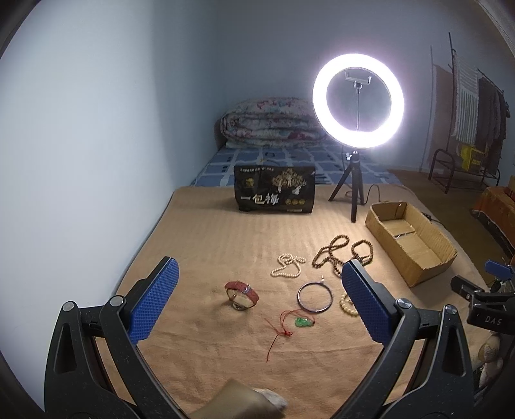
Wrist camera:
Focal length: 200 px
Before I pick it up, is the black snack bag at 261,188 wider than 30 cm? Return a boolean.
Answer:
false
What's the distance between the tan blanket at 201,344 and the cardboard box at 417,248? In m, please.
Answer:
0.565 m
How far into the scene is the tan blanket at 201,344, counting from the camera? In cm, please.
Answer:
26.6 cm
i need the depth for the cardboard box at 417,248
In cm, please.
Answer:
40.4 cm
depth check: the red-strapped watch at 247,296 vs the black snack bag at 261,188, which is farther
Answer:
the black snack bag
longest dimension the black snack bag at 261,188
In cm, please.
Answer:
23.6 cm
